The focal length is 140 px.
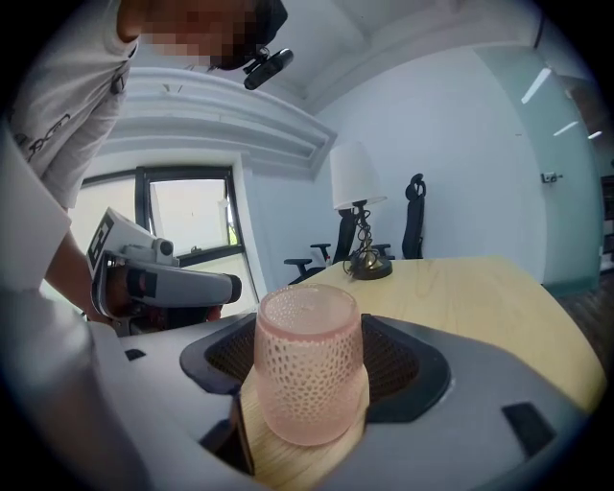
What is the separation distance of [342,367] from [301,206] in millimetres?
1736

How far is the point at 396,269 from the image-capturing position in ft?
1.26

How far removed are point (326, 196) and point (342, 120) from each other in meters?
0.95

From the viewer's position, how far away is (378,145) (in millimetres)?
1201

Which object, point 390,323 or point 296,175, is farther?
point 296,175

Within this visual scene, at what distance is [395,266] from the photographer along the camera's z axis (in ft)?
1.36

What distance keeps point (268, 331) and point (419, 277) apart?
368mm

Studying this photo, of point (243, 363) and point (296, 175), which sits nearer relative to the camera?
point (243, 363)

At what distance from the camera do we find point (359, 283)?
36.3 cm

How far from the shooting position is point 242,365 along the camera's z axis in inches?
2.57

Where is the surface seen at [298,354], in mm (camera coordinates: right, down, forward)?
(-5, 55, 63)

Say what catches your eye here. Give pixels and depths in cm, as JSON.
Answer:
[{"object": "lamp", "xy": [360, 222], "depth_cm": 40.3}, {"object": "cup", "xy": [309, 365], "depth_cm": 6.2}]

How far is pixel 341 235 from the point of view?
1.01m

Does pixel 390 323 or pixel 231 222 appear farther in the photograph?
pixel 231 222

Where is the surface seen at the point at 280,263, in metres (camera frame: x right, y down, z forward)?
(-0.284, 0.183, 1.477)

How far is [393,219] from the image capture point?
1.28 m

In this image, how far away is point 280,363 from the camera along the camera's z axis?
6.3 cm

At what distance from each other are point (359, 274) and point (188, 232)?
1.69 meters
